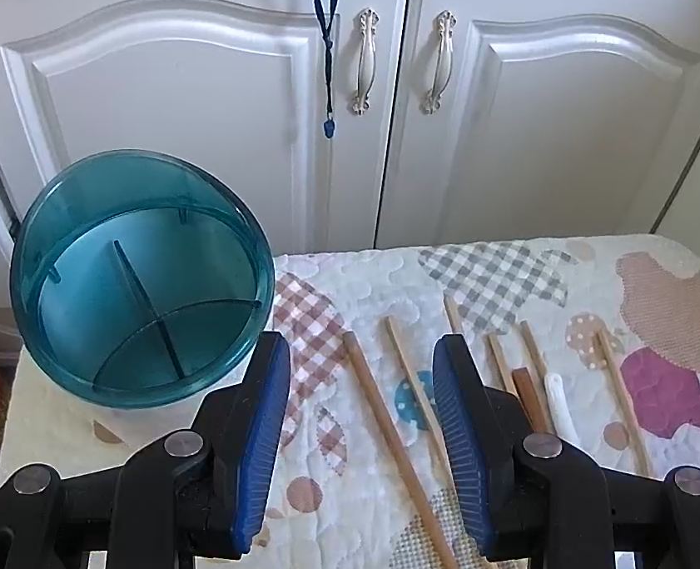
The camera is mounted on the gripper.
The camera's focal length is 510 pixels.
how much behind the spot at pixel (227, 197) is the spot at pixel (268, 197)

around 314 mm

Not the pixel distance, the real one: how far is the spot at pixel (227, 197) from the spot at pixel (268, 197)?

around 320 mm

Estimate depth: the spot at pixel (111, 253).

around 251 mm

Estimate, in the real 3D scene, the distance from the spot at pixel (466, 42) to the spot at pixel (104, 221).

around 362 mm

